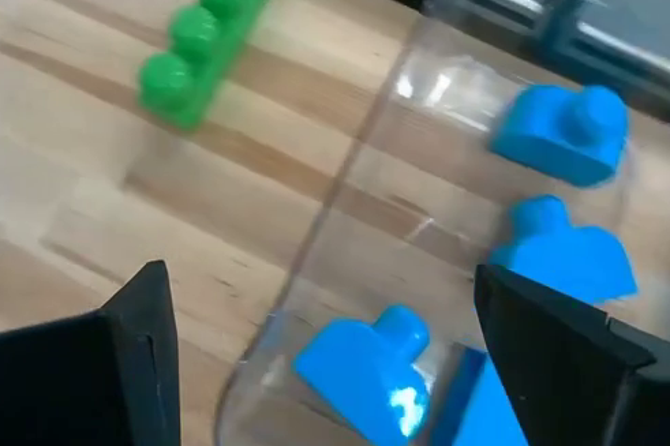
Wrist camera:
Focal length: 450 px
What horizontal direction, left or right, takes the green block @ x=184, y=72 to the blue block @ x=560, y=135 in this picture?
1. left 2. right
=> 2
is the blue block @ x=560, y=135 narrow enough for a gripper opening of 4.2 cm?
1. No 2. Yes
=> 1
